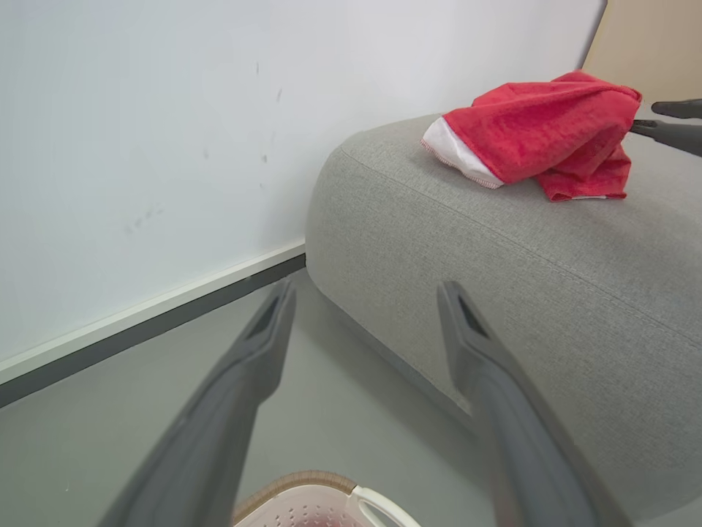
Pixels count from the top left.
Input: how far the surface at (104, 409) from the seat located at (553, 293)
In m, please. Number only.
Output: 0.571
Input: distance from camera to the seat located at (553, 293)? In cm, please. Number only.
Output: 31.8
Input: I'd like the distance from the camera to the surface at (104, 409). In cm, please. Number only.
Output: 47.5
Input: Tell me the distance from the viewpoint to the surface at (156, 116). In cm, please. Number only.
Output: 43.8
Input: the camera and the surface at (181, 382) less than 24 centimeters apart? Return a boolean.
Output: False
